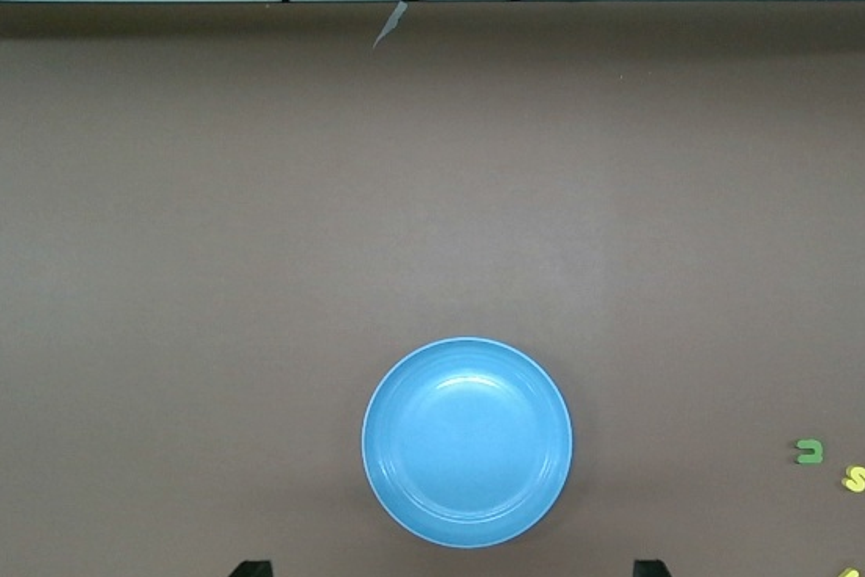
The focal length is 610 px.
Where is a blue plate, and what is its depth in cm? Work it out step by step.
Position in the image: (466, 422)
Edges: (362, 442), (571, 442)
Span in the image = 571 − 362 = 209 px
Real span ≈ 19.7 cm
Distance = focal length × real span / span in the image = 610 × 19.7 / 209 = 57.5 cm
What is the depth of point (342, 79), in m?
0.600
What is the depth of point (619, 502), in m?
0.591
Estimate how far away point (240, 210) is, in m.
0.599
